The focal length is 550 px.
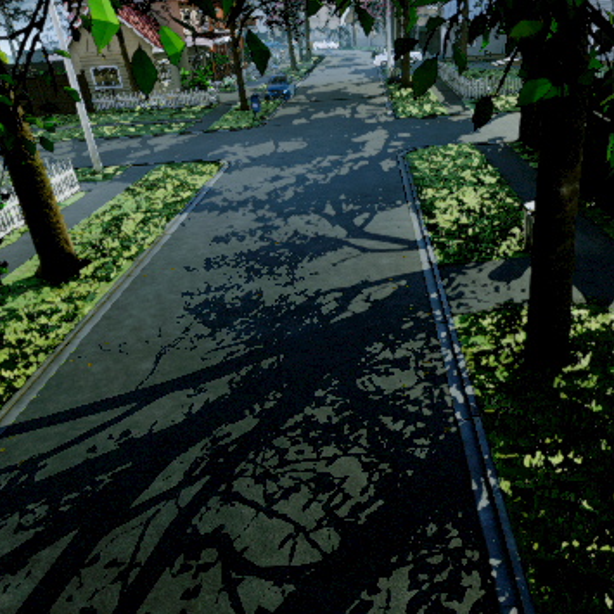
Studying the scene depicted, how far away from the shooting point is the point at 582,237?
1243 cm

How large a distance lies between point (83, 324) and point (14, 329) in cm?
127

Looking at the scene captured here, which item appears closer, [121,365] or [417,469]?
[417,469]

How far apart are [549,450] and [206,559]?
4.30 metres

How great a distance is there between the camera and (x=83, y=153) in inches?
1077

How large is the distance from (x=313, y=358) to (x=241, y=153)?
1719 cm

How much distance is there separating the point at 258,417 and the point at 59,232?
7.72 meters

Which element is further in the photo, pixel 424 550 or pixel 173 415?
pixel 173 415

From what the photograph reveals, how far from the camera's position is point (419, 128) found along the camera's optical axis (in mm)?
26076

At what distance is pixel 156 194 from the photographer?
19048 millimetres

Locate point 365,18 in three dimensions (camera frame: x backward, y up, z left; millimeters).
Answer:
(-3023, 1513, -322)

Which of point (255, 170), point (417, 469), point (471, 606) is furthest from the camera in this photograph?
point (255, 170)

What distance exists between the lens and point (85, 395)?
352 inches

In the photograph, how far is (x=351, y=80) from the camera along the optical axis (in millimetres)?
46647

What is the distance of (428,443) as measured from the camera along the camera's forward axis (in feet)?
23.2

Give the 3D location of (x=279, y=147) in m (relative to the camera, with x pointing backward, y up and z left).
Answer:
(-24.78, 6.84, 1.11)

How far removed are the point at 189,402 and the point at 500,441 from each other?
15.0 ft

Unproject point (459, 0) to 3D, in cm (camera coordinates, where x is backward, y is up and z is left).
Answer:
(-264, 141, -72)

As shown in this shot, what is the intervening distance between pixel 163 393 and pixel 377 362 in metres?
3.43

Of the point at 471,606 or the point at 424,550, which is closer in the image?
the point at 471,606

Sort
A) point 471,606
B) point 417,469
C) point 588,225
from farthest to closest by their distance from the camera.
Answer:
point 588,225 → point 417,469 → point 471,606

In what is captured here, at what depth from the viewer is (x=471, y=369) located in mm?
8493

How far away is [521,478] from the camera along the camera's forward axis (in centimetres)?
635
